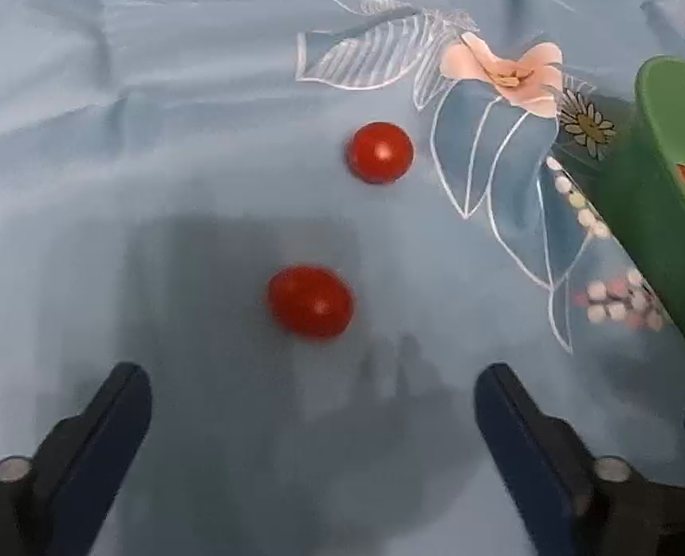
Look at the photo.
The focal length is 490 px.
does the camera sit more than 320 mm from the point at (x=425, y=244)
(yes/no)
Answer: no
the point at (x=350, y=383) or the point at (x=110, y=26) nearer to camera
Answer: the point at (x=350, y=383)
Is the green bowl located at (x=669, y=231) nearer to the camera than the point at (x=446, y=138), or the other way round?
Answer: the green bowl located at (x=669, y=231)
